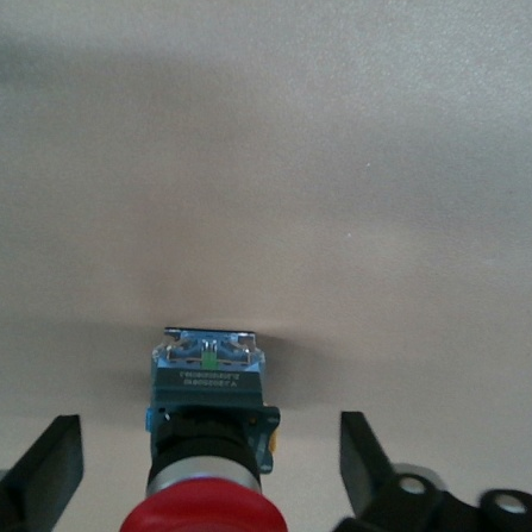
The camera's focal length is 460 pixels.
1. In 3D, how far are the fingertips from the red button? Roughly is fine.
Something like 51 millimeters.
